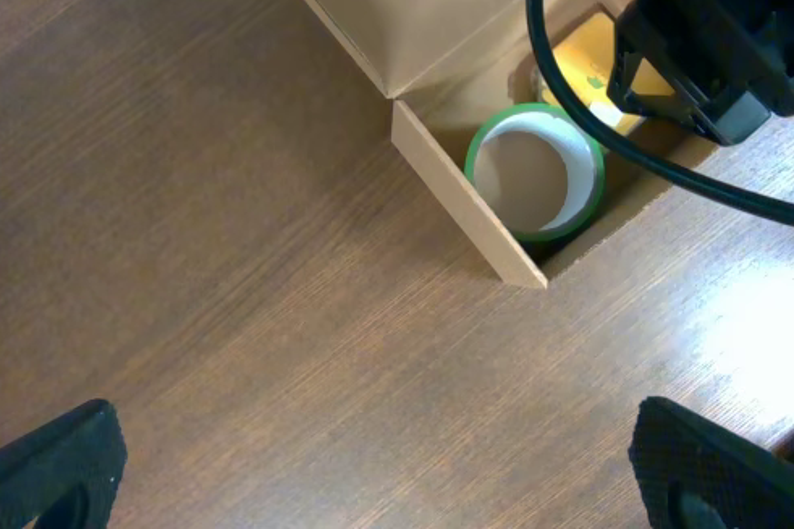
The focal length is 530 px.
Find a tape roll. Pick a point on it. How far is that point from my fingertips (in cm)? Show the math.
Where the fingertips would meet: pixel (379, 425), depth ~ 9.5 cm
Tape roll: pixel (532, 157), depth ~ 38.8 cm
Forward = object depth - fingertip depth = 38.8 - 9.5 = 29.3 cm
Right of the fingertips ~ 11.0 cm
Down from the fingertips ~ -9.4 cm
Straight-line distance = sqrt(forward**2 + right**2 + down**2) = sqrt(29.3**2 + 11.0**2 + (-9.4)**2) = 32.7 cm
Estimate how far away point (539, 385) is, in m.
0.381
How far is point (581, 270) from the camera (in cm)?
38.4
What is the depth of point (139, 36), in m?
0.397
